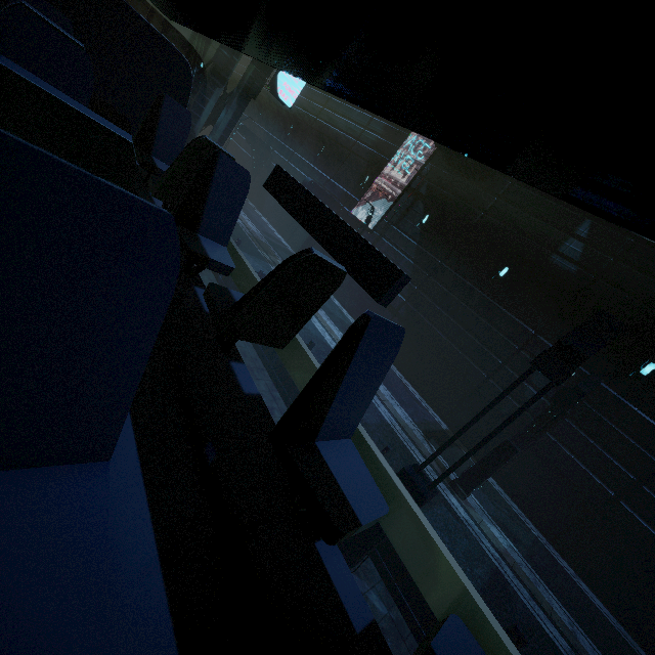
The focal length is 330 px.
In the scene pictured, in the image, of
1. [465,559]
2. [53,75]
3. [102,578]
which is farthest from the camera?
[465,559]

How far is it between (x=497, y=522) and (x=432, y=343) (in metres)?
8.44

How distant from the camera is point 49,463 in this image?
0.80 metres

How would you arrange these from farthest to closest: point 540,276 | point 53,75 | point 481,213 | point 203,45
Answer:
point 481,213 → point 540,276 → point 203,45 → point 53,75

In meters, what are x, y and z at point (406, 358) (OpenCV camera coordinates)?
(4.42, 1.74, 18.25)

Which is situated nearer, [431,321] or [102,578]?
[102,578]

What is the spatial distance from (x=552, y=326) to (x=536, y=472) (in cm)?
622

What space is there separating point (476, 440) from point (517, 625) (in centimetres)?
1058

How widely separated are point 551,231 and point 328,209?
650 inches

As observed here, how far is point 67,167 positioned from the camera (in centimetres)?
57

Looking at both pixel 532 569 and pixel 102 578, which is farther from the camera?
pixel 532 569

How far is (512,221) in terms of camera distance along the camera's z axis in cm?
1617

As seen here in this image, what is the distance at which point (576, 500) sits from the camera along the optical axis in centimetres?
1274

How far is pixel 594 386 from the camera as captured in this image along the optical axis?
378 inches

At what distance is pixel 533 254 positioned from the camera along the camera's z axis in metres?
15.3

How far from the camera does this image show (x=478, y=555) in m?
8.87

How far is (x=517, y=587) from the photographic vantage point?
29.0 ft

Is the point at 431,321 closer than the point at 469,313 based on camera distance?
No

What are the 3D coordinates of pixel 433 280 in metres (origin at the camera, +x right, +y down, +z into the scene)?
(5.83, -2.56, 18.03)

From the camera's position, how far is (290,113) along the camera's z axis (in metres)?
30.0

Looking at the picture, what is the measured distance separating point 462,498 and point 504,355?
726cm

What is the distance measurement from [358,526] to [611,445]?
1566 centimetres

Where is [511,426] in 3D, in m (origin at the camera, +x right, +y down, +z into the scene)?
(8.18, 4.40, 14.58)
